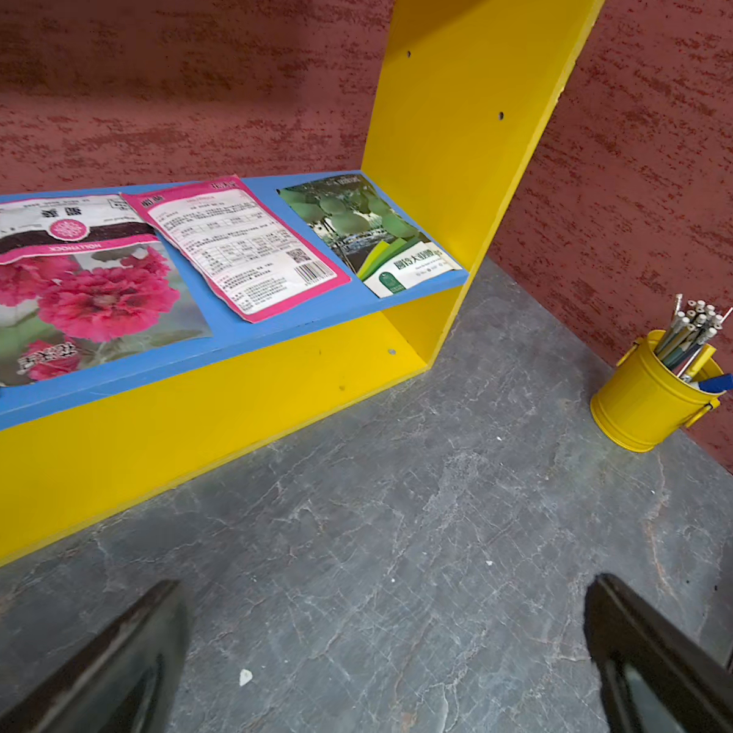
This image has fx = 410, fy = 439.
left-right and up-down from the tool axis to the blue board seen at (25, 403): left by 7 inches, down by 1 inch
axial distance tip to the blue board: 5 inches
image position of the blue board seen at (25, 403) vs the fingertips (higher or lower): higher
